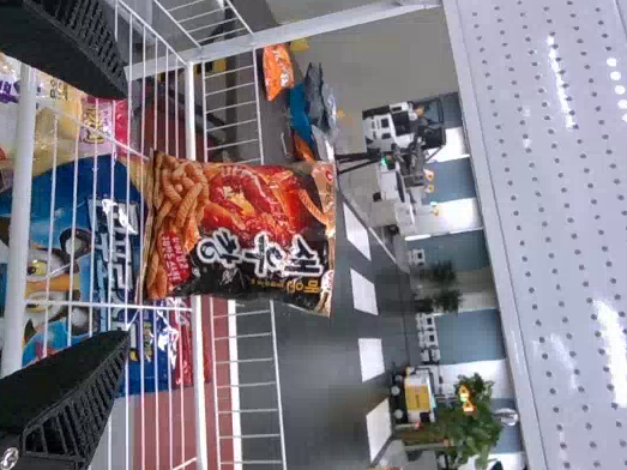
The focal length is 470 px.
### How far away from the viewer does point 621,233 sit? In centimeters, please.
45.9 centimeters.

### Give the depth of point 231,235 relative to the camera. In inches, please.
Point 231,235 sits about 19.4 inches away.

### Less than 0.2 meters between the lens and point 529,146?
no

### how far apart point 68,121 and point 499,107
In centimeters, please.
~49.8 centimeters

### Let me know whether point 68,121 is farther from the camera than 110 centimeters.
no

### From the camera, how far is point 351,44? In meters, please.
Around 2.062 meters.

